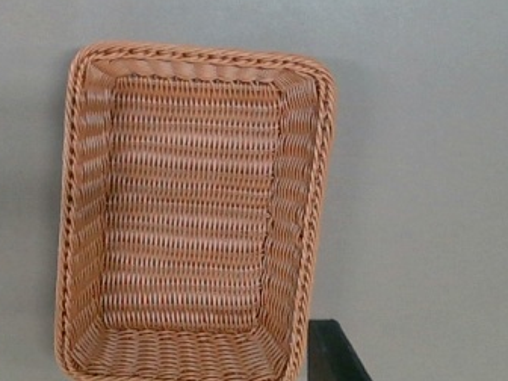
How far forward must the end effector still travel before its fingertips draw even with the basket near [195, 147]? 43.4 centimeters
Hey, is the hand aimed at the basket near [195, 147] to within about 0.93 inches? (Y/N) N
